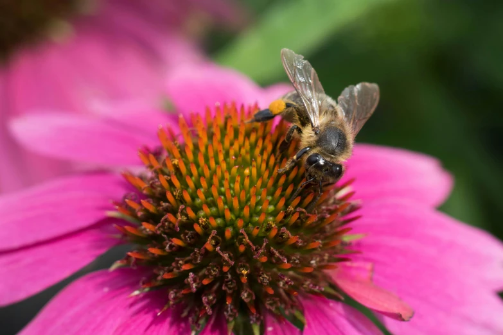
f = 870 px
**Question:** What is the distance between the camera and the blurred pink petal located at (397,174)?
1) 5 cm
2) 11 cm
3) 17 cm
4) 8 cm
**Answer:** 2

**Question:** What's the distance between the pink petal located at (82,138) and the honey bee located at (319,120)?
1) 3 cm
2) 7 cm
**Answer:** 1

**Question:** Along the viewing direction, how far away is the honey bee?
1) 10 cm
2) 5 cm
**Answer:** 1

